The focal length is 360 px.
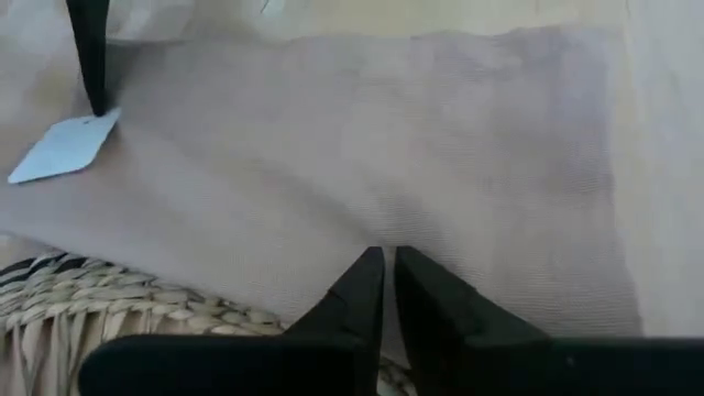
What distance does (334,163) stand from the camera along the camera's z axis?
0.138 meters

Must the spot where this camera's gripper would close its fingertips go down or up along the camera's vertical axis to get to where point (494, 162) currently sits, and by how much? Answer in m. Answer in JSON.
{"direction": "up", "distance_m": 0.032}

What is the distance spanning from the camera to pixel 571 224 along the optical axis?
108mm

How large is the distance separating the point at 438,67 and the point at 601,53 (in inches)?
2.35

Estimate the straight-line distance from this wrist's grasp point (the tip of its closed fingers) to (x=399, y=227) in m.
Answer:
0.017

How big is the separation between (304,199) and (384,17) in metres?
0.098

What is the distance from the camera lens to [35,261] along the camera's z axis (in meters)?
0.154

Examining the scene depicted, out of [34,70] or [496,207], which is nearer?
[496,207]

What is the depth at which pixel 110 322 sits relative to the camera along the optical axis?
0.132m

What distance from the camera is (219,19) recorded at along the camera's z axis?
0.646ft

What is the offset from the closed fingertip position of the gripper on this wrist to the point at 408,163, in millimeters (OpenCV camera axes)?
(9, -32, 22)

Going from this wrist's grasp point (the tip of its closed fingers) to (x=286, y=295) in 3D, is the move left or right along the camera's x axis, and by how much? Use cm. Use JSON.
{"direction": "left", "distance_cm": 3.3}

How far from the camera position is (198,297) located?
13.3 centimetres

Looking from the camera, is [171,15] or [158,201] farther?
[171,15]

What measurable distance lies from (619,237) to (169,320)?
0.151 metres

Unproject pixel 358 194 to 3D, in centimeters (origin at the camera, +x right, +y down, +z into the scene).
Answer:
(0.1, -0.2, 13.0)

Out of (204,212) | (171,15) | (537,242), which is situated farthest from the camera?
(171,15)

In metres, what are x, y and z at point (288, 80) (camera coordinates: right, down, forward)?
(-0.031, -0.056, 0.167)

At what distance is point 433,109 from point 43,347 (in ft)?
0.578

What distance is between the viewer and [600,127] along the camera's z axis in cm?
12.0

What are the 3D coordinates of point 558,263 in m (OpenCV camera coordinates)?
(0.060, 0.019, 0.104)

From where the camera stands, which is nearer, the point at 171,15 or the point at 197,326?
the point at 197,326

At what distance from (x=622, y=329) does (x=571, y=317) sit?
12 mm

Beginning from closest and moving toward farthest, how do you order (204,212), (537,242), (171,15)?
1. (537,242)
2. (204,212)
3. (171,15)

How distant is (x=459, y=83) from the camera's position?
0.144 metres

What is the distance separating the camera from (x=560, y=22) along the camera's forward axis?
14.3cm
